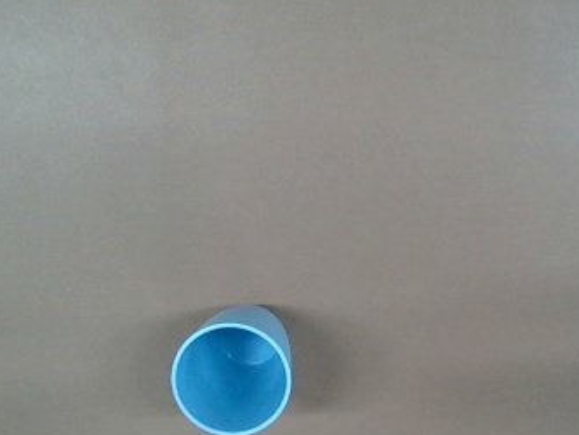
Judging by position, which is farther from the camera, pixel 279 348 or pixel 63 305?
pixel 63 305

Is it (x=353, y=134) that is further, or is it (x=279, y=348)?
(x=353, y=134)

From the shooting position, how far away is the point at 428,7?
1.675 feet

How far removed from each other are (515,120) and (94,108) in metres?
0.324

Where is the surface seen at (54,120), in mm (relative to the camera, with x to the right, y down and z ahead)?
(-178, -73, 541)

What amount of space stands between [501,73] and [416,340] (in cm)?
22.1

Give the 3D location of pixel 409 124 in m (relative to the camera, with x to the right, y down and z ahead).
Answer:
(0.094, -0.072, 0.521)

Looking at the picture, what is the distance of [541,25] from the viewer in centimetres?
50.6

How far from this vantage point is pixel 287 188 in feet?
1.752

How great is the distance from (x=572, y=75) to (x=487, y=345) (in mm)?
224

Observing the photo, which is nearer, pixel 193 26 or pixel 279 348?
pixel 279 348

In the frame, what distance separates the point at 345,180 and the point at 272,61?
0.105 m

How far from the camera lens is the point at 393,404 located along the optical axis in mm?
548

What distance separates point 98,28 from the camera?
530 mm

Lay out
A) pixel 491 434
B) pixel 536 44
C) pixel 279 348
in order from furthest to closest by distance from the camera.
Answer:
pixel 491 434 > pixel 536 44 > pixel 279 348

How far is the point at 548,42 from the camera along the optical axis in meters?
0.507

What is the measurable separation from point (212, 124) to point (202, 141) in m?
0.016

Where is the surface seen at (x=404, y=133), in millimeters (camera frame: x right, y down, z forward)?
(90, -65, 522)

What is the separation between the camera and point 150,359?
559 millimetres

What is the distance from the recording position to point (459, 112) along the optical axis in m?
0.517

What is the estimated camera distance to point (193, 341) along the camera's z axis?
17.65 inches

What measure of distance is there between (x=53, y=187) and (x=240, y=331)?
7.27 inches

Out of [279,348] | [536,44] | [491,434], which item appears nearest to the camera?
[279,348]
